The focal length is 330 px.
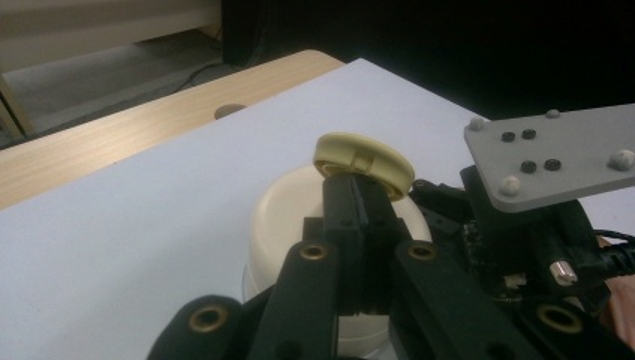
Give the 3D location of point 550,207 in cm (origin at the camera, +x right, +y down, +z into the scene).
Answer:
(7.3, 0.9, 10.1)

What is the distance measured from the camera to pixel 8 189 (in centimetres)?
28.3

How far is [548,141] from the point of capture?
0.361 feet

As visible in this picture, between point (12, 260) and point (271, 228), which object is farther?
point (12, 260)

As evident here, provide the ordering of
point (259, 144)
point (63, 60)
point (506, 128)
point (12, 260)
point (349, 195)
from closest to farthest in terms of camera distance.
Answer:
point (349, 195) → point (506, 128) → point (12, 260) → point (259, 144) → point (63, 60)

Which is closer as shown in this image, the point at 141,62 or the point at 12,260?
the point at 12,260

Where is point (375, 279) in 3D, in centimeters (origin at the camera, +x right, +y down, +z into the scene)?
(1.4, 2.5, 8.1)

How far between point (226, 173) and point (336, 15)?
0.63 meters

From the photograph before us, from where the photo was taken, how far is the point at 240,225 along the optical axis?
10.52 inches

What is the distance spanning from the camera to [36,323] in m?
0.19

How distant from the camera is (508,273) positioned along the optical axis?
0.10 metres

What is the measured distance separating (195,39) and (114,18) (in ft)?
2.07

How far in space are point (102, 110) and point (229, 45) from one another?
58.4cm

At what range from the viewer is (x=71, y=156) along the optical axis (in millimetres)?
320

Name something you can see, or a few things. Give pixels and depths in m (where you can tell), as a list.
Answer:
- pale yellow round lid (364, 156)
- bottle (288, 218): 0.133 m

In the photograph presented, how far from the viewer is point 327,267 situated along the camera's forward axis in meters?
0.07

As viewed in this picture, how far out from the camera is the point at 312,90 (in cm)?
44.0

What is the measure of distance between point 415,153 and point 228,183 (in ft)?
0.70
